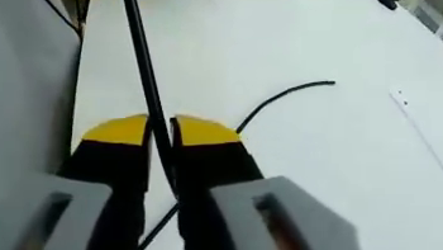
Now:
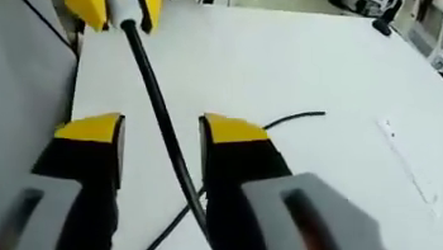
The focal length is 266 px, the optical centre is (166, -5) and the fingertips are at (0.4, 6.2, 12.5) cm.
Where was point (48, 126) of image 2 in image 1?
[52, 111]
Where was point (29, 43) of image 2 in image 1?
[31, 24]
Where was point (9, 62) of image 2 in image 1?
[11, 42]
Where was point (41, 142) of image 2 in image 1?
[44, 128]
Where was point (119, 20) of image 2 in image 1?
out of view
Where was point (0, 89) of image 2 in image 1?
[1, 69]
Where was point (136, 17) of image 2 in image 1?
out of view
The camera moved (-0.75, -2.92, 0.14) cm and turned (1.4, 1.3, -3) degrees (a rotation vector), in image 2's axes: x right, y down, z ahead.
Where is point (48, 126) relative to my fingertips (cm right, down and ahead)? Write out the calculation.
In image 1: (52, 111)
Lens distortion: too large to triangulate
Depth by eye: about 30.0 cm
Right of the camera: about -15.7 cm
Down from the camera: about 17.5 cm
Offset = (right, down, depth) - fingertips = (-15.7, 17.5, 30.0) - (0.4, 6.2, 12.5) = (-16.1, 11.3, 17.5) cm
Between the fingers? no
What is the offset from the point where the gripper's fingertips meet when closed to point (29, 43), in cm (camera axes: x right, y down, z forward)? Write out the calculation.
In image 1: (31, 24)
Lens distortion: too large to triangulate
Depth by eye: about 31.4 cm
Right of the camera: about -18.0 cm
Down from the camera: about 6.4 cm
Offset = (right, down, depth) - fingertips = (-18.0, 6.4, 31.4) - (0.4, 6.2, 12.5) = (-18.4, 0.2, 18.9) cm
Between the fingers? no
